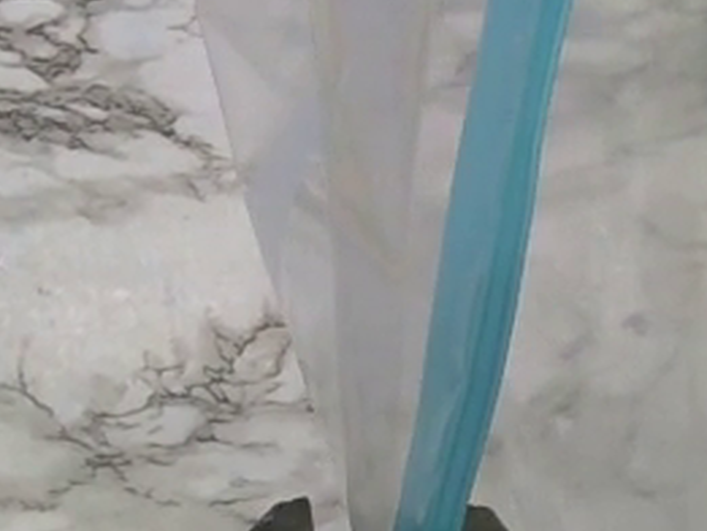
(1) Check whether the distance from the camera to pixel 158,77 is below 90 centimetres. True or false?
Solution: True
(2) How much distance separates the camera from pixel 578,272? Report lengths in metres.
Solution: 0.379 metres
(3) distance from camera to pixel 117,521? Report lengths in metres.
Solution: 0.356 metres
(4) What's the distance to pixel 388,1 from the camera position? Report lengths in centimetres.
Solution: 38.5 centimetres
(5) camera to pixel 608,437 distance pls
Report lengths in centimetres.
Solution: 37.2 centimetres
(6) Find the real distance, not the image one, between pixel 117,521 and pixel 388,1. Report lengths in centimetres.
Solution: 20.2 centimetres
